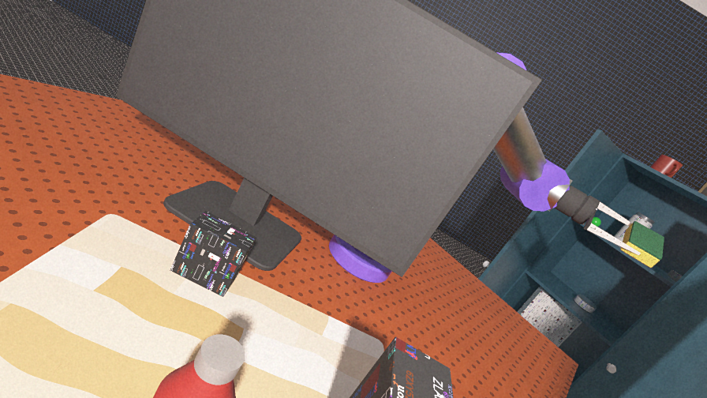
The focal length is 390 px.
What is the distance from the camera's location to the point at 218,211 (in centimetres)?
69.7

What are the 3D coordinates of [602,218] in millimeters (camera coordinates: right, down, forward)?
(1145, 89, 1788)

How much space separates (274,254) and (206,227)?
0.181 metres

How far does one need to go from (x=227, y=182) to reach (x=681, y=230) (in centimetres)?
177.9

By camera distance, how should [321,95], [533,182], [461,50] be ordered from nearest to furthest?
[461,50]
[321,95]
[533,182]

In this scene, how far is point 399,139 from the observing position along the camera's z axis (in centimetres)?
60.6

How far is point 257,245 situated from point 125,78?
37.5 centimetres

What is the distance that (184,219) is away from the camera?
24.97 inches

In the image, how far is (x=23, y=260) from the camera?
1.413 feet

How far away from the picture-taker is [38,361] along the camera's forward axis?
350 mm

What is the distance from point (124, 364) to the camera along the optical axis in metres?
0.387

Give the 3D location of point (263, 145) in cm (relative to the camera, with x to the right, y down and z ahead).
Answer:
(-15.2, -9.0, 65.8)

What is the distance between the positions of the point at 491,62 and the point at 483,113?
7.0 centimetres

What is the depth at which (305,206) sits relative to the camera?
0.670 m

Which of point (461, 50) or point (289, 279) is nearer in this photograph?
point (461, 50)

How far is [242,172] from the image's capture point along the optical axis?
26.78 inches

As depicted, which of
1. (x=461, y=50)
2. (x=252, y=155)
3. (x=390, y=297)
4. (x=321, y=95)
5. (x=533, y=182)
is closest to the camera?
(x=461, y=50)

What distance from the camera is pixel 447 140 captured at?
0.591 meters

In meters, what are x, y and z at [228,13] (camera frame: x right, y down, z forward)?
(-0.198, -0.292, 0.614)

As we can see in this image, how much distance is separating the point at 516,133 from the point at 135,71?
2.288 feet

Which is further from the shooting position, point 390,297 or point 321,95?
point 390,297

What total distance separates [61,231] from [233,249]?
0.214 meters
